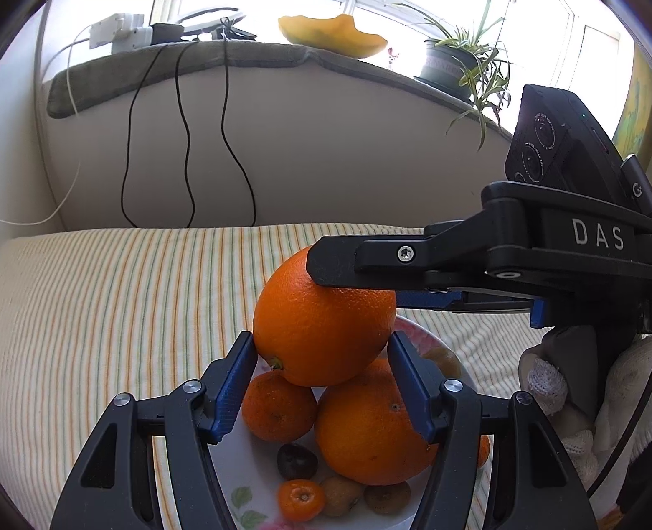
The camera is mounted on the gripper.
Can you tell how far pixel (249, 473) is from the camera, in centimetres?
roughly 9.6 cm
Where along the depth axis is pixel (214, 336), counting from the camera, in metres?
roughly 0.169 m
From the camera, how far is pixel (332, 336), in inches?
roughly 3.8 in
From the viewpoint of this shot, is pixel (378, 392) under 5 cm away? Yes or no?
no
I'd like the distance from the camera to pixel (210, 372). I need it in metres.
roughly 0.083 m
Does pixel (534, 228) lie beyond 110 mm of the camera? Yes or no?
no
